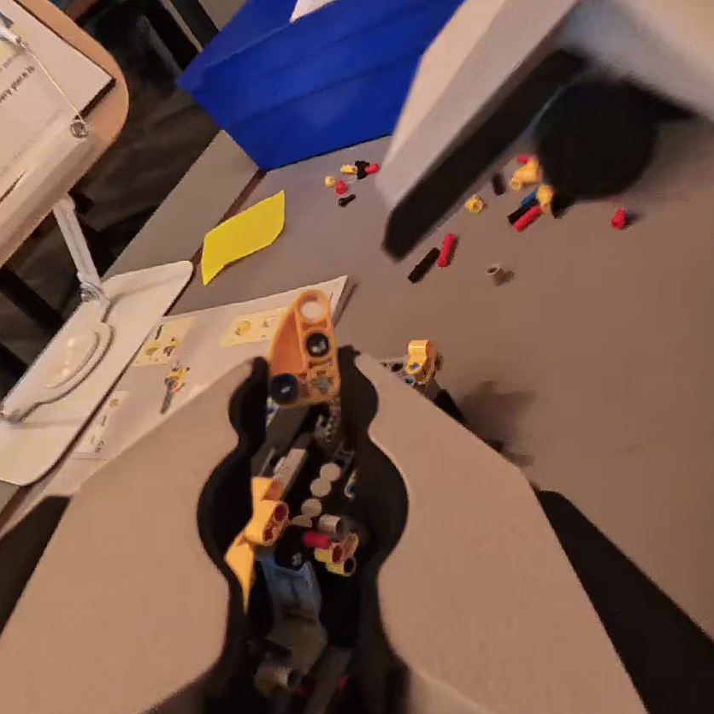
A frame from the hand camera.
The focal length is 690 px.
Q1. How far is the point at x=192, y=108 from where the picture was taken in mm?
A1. 3967

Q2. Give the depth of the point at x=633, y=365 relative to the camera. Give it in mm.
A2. 266

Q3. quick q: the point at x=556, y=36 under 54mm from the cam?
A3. No.

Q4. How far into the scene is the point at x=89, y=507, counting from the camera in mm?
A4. 88

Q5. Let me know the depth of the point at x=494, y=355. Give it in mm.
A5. 310

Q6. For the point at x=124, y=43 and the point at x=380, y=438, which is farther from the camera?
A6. point at x=124, y=43

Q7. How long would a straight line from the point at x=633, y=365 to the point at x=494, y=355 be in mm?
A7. 61

